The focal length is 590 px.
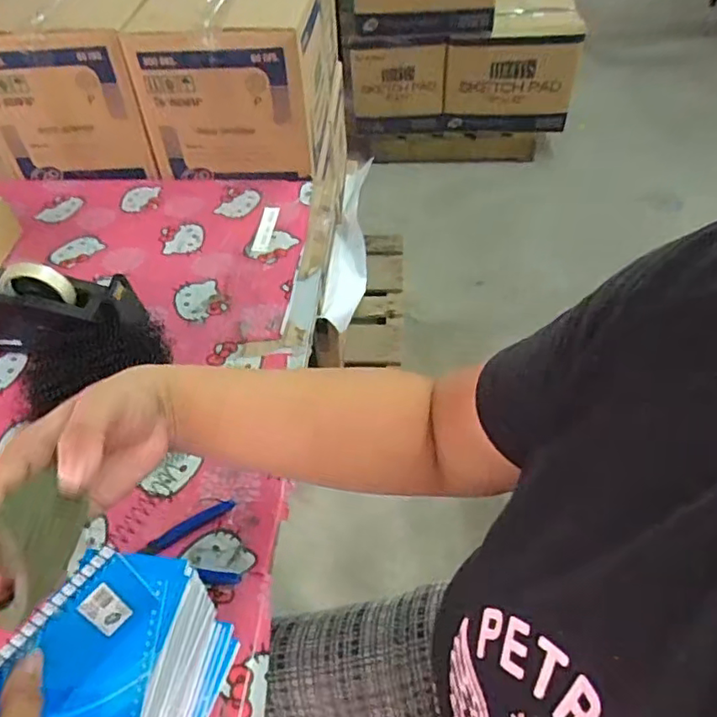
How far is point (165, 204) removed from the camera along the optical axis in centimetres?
98.3

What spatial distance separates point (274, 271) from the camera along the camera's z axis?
2.851 ft

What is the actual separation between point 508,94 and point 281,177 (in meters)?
1.385

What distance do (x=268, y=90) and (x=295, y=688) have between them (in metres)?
0.795

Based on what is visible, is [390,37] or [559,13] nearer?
[390,37]

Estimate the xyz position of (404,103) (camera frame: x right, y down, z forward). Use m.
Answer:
(0.163, -0.914, 2.075)

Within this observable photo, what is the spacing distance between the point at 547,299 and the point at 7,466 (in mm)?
1793

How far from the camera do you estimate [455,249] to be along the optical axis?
191.9 cm

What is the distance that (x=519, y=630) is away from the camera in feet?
0.940

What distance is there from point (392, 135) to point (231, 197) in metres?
1.373

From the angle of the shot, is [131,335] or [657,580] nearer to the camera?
[657,580]

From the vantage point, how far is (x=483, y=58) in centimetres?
196.7

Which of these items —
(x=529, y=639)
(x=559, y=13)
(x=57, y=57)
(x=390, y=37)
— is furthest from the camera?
(x=559, y=13)

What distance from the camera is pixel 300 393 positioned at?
410mm

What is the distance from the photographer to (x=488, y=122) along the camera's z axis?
7.082 ft

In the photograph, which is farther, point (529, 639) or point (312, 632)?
point (312, 632)

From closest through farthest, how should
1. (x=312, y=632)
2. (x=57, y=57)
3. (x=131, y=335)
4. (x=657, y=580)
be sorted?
(x=657, y=580), (x=312, y=632), (x=131, y=335), (x=57, y=57)

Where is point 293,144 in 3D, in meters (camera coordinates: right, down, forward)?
(-0.111, -0.363, 0.979)

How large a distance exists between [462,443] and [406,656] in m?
0.244

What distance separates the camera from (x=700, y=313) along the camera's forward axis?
239 millimetres

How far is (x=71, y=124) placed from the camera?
3.123 feet

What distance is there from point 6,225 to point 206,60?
407 mm

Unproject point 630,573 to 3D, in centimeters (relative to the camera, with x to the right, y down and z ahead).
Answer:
(10.5, 8.3, 24.0)
